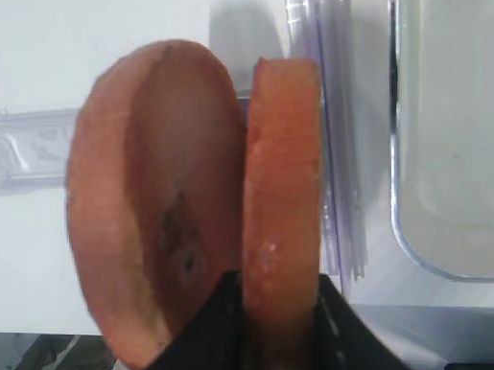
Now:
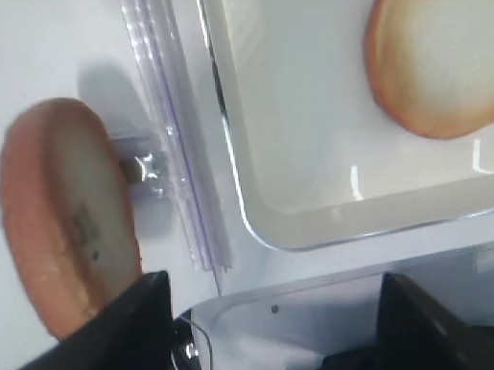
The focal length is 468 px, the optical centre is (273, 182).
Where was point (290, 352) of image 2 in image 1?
[409, 349]
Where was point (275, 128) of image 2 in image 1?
[461, 109]
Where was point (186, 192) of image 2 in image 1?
hidden
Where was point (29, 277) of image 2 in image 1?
[94, 289]
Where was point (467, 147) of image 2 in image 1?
out of view
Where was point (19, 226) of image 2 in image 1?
[87, 221]
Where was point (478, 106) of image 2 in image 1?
out of view
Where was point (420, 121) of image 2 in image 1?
out of view
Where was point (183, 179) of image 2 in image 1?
hidden
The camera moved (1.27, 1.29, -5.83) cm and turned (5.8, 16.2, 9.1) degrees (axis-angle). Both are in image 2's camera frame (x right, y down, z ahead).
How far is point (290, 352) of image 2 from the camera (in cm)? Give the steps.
Same point in image 1: (409, 349)
Lens distortion: small
Without the rotation = (409, 349) rotated by (-5.8, -16.2, -9.1) degrees = (304, 382)
Parallax in y = 382 - 352 = 30 px
Pixels from centre = 382 - 182 = 200 px
Depth = (focal length * move down - pixels from centre * move ahead) / parallax = (468 * 1.29 - 200 * (-5.83)) / 30 = (603.72 - (-1166)) / 30 = 1769.72 / 30 = 59.0 cm
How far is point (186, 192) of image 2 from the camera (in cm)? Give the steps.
Same point in image 1: hidden, so can't triangulate
Depth ≈ 24.7 cm
